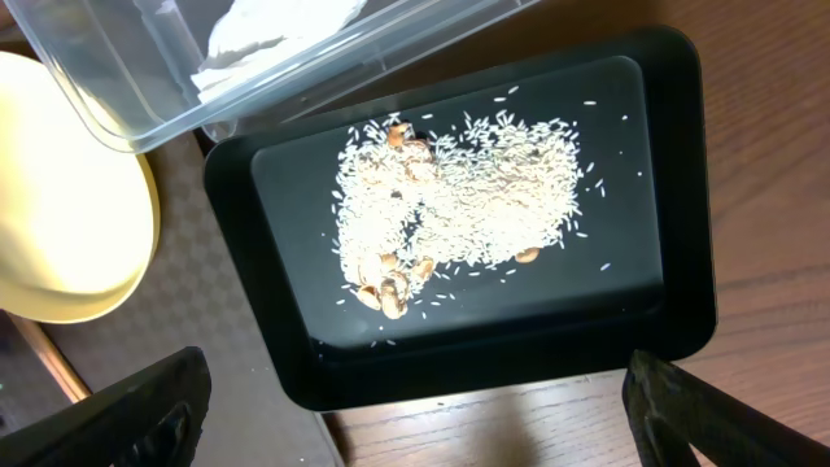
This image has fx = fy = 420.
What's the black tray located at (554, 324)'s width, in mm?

190 millimeters.

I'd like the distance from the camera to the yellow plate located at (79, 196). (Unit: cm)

29.9 centimeters.

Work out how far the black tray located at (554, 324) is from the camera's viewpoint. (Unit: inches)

11.5 inches.

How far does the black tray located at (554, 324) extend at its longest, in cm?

27.4 centimeters.

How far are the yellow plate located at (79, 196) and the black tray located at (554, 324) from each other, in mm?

349 millimeters.

